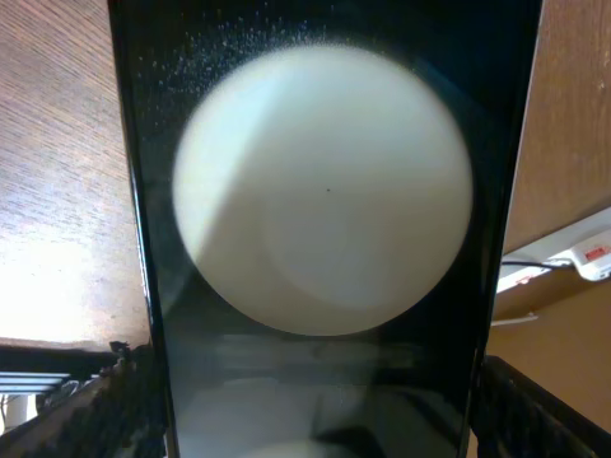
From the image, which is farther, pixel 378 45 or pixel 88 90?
pixel 88 90

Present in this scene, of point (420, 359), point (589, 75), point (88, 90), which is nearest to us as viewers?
point (420, 359)

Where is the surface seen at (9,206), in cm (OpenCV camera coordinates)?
(-15.6, -1.2, 22.4)

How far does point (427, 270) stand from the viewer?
81 mm

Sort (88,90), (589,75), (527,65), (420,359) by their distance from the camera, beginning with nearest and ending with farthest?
(527,65) → (420,359) → (88,90) → (589,75)

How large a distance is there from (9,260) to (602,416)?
847mm

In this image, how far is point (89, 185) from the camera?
224 mm

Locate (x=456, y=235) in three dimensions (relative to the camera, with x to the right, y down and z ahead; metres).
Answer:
(0.029, 0.001, 0.078)

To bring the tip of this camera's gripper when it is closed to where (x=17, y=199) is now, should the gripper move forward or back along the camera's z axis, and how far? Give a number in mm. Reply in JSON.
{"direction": "forward", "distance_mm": 126}

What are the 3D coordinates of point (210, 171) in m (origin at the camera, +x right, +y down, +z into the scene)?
(-0.017, -0.010, 0.076)

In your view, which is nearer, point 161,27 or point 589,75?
point 161,27

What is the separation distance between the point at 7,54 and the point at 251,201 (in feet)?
0.465

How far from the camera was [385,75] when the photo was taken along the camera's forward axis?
69 mm

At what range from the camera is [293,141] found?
0.074 meters

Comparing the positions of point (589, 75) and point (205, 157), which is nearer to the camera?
point (205, 157)

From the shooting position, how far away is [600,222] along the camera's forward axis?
1.407ft

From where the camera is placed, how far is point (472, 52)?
0.220ft

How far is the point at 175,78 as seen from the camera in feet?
0.234

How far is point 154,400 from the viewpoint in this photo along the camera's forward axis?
0.089m

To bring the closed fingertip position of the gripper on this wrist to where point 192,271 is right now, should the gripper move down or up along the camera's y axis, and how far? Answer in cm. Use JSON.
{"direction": "up", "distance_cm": 2.5}

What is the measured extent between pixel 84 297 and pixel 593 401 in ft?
2.602

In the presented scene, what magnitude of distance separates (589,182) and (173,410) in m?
0.407

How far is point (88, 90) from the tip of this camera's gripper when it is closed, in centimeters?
15.6

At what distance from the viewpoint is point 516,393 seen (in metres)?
0.073

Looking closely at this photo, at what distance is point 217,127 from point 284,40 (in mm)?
19

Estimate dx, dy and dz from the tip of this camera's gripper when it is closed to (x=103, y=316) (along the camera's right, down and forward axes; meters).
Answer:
(-0.174, 0.040, 0.261)
